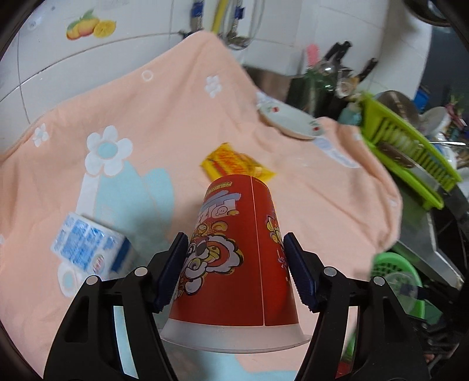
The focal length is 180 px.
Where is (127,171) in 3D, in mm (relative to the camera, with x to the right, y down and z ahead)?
(-192, -31, 277)

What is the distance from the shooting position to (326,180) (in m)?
0.323

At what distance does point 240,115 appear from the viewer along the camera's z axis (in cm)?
37.3

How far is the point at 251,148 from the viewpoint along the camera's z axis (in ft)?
1.167

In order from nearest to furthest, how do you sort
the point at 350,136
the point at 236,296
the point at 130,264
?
the point at 236,296, the point at 130,264, the point at 350,136

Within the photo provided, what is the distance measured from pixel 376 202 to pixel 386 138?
7.50 inches

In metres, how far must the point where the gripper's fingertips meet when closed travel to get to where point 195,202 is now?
0.138

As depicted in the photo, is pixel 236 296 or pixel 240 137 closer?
pixel 236 296

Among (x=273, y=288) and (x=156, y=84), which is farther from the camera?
(x=156, y=84)

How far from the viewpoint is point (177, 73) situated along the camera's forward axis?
0.969 ft

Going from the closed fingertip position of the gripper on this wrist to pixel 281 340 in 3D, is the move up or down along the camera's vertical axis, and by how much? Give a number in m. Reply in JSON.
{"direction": "down", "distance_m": 0.029}

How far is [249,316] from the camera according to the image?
2.45 inches

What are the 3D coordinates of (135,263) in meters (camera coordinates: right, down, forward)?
(-0.122, 0.089, 0.181)

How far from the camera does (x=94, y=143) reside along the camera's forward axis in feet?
0.794

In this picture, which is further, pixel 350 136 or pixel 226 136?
pixel 350 136

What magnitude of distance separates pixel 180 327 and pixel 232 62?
45.7cm

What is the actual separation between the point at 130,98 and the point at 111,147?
99mm

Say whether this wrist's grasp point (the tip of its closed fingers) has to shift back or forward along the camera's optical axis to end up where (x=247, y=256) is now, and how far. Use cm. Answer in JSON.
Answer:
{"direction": "back", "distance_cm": 4.5}

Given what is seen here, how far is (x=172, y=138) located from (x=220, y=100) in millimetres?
130

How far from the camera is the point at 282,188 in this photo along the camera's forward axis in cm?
29.3

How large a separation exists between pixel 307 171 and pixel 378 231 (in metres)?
0.183

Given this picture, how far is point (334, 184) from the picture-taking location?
318 mm

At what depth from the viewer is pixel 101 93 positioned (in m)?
0.221

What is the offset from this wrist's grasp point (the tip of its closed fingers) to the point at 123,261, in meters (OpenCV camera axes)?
(-0.121, 0.043, 0.026)

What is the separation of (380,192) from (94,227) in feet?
1.737

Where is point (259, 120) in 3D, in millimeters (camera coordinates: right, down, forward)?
(55, -165, 412)

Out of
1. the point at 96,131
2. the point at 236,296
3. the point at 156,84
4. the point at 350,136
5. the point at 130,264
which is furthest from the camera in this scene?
the point at 350,136
